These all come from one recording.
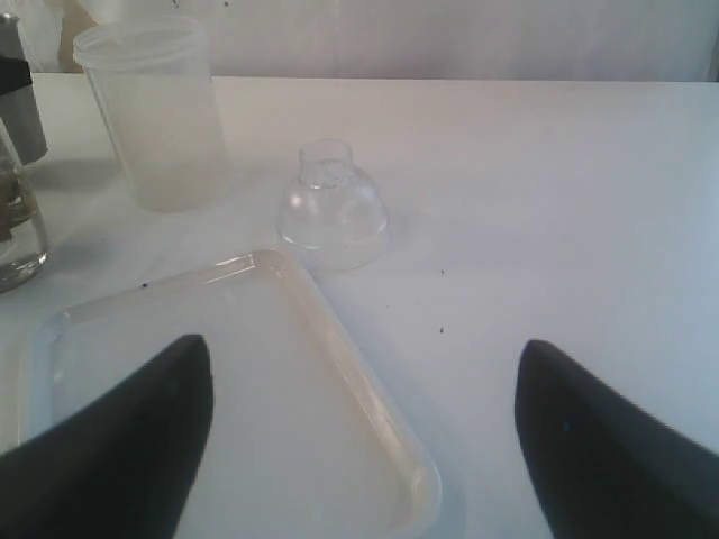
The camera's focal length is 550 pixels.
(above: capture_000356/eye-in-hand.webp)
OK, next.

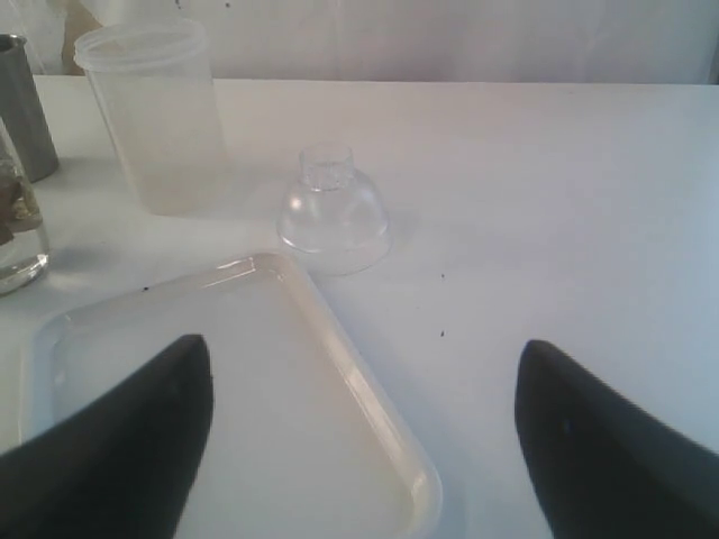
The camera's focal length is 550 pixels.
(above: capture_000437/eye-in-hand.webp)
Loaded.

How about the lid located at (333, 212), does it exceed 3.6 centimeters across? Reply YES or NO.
YES
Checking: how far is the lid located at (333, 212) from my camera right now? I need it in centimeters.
Approximately 39.9 centimeters.
